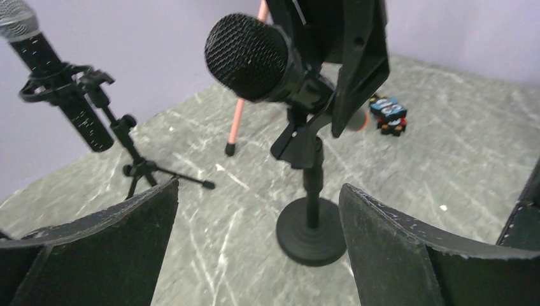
my fingertips and the clip stand @ (143, 167): how far apart? (Unit: cm)
=> 35.4 cm
Robot, how far forward along the approach axis is the round-base stand @ (314, 245) from your fingertips? (Unit: cm)
=> 6.4 cm
Please say whether the round-base stand @ (314, 245) lies to the right of the robot's hand. Yes or no?
=> Yes
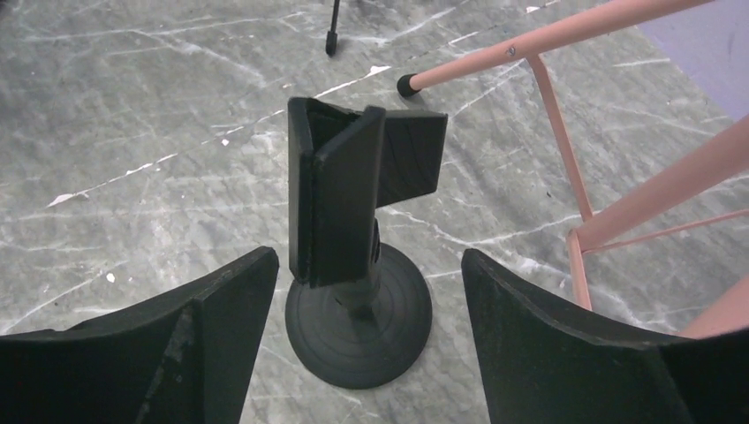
my fingertips and the clip stand @ (331, 255): how far apart? (Unit: cm)
=> 7.6 cm
Robot, how far forward along the approach axis is the round-base stand @ (357, 348) from your fingertips? (Unit: cm)
=> 1.8 cm
Please say whether the round-base stand @ (357, 348) lies to the right of the robot's hand. Yes or no?
=> No
